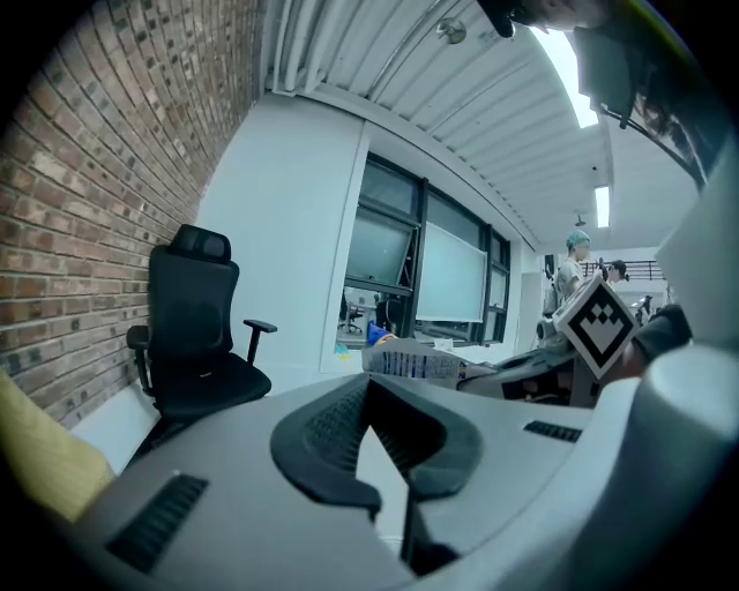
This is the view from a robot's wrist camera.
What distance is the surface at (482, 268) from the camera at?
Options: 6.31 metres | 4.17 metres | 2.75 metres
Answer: 2.75 metres
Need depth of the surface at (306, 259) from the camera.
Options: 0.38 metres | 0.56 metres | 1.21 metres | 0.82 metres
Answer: 1.21 metres
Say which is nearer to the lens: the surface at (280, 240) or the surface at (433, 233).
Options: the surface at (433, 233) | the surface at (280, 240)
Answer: the surface at (280, 240)
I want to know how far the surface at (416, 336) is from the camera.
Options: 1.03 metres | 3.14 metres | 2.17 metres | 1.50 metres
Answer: 2.17 metres
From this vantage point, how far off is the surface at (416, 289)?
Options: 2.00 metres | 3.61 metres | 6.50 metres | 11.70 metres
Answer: 2.00 metres
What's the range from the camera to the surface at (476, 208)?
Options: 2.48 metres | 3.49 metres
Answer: 2.48 metres
